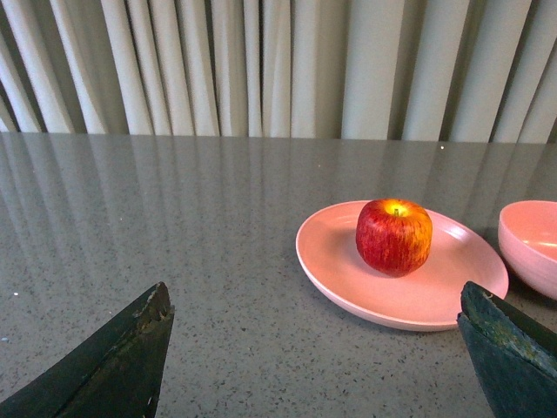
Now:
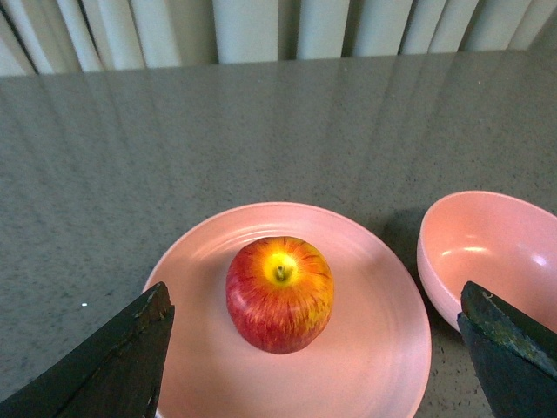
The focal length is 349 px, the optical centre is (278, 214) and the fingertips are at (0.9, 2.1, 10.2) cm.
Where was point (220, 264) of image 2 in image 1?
[345, 233]
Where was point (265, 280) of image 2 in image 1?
[386, 212]
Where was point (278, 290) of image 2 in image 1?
[395, 216]
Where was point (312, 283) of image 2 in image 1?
[417, 216]
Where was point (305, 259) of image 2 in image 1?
[413, 206]
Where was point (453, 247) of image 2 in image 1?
[532, 239]
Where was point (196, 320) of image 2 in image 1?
[329, 256]
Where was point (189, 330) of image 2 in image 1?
[325, 260]
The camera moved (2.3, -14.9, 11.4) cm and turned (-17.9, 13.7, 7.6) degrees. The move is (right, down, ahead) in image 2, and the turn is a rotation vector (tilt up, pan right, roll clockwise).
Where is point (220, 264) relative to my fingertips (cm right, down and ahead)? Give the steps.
Match in image 1: (345, 233)
Lens distortion: small
Corrected for the turn = (345, 233) rotated by (17.9, -13.7, -7.6) degrees = (256, 119)
Parallax in y = 119 - 264 = -145 px
Pixels from centre = 119 - 214 = -95 px
Depth = (focal length · move down - pixels from centre · move ahead) / parallax = (349 · (-14.9) - (-95) · 11.4) / (-145) = (-5200.1 - (-1083)) / (-145) = -4117.1 / (-145) = 28.4 cm
Right of the camera = (x - centre x) · depth / focal length = (220 - 278) · 28.4 / 349 = -4.7 cm
Down from the camera = (y - centre y) · depth / focal length = (264 - 214) · 28.4 / 349 = 4.1 cm
Offset = (right, down, depth) - fingertips = (-4.7, 4.1, 28.4) - (0.9, 2.1, 10.2) = (-5.6, 2.0, 18.2) cm
Between the fingers? no
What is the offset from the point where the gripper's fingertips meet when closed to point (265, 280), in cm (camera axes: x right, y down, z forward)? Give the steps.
Match in image 1: (386, 212)
Lens distortion: small
Corrected for the turn = (386, 212) rotated by (17.9, -13.7, -7.6) degrees = (294, 92)
Parallax in y = 92 - 280 = -188 px
Pixels from centre = 92 - 214 = -122 px
Depth = (focal length · move down - pixels from centre · move ahead) / parallax = (349 · (-14.9) - (-122) · 11.4) / (-188) = (-5200.1 - (-1390.8)) / (-188) = -3809.3 / (-188) = 20.3 cm
Right of the camera = (x - centre x) · depth / focal length = (265 - 278) · 20.3 / 349 = -0.8 cm
Down from the camera = (y - centre y) · depth / focal length = (280 - 214) · 20.3 / 349 = 3.8 cm
Offset = (right, down, depth) - fingertips = (-0.8, 3.8, 20.3) - (0.9, 2.1, 10.2) = (-1.7, 1.7, 10.1) cm
Between the fingers? no
